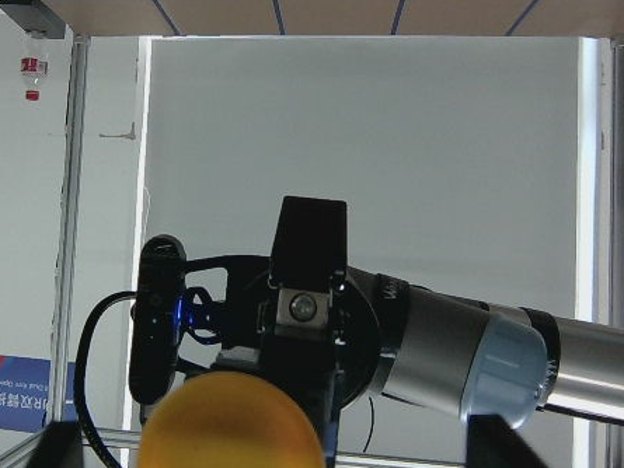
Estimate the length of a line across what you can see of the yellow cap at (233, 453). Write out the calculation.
True size ≈ 4.0 cm
Edges: (139, 453), (321, 453)
Size in pixels = 321 − 139 = 182 px
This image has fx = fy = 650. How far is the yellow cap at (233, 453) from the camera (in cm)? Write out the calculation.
Distance = focal length × true size ÷ size in pixels = 650 × 4.0 ÷ 182 = 14.3 cm
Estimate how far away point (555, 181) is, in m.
2.45
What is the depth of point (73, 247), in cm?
146.0
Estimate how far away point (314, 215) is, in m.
0.26
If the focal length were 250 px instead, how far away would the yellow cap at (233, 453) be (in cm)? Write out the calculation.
Distance = focal length × true size ÷ size in pixels = 250 × 4.0 ÷ 182 = 5.5 cm
